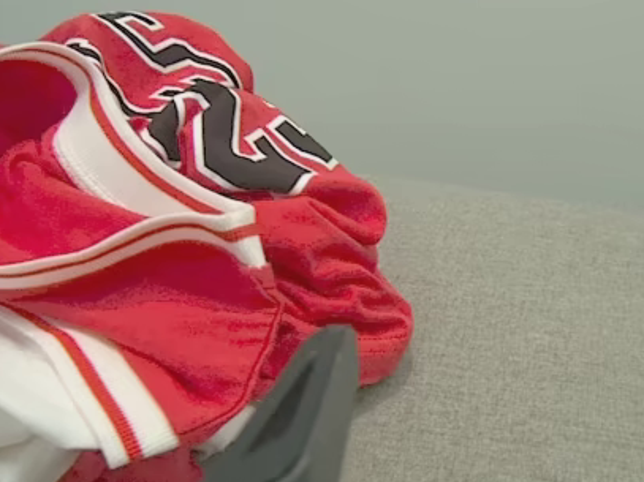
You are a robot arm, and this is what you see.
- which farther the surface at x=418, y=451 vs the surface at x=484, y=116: surface at x=484, y=116
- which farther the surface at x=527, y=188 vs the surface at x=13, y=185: surface at x=527, y=188
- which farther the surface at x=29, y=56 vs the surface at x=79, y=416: surface at x=29, y=56
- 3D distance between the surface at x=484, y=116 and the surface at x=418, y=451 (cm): 54.2
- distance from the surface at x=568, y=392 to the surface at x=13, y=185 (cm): 20.4
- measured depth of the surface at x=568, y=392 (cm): 28.2
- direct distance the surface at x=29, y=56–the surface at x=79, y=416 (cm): 13.6
